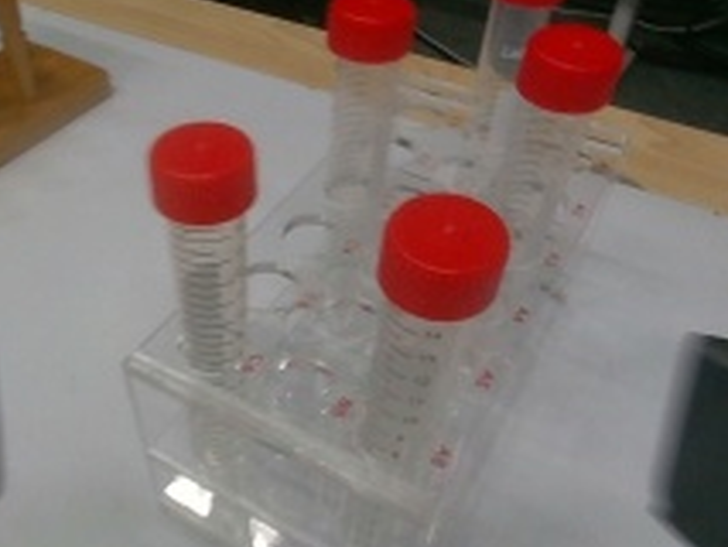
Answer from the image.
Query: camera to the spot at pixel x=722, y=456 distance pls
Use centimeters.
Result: 8.5 centimeters
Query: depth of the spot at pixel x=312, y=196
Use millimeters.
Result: 223 millimeters
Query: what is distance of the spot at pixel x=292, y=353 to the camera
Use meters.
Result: 0.180 meters
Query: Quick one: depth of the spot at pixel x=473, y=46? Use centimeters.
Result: 176.0 centimeters
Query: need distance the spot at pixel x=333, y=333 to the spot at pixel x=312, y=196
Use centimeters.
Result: 5.3 centimeters
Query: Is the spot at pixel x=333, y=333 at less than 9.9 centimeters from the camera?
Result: nope
